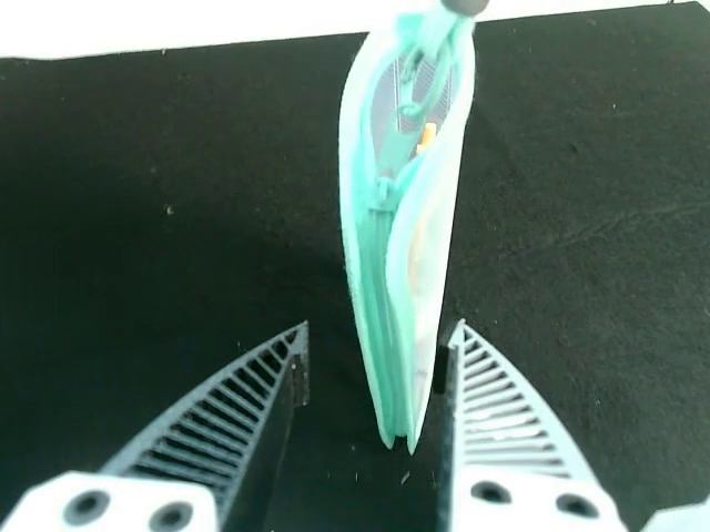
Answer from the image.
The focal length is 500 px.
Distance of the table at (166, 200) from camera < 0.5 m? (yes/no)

Yes.

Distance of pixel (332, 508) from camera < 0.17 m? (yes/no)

No.

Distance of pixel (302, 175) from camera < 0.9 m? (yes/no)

Yes.

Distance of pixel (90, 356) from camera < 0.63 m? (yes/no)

Yes.

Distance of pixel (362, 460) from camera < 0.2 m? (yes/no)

No.

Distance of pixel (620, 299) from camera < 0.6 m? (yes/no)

Yes.

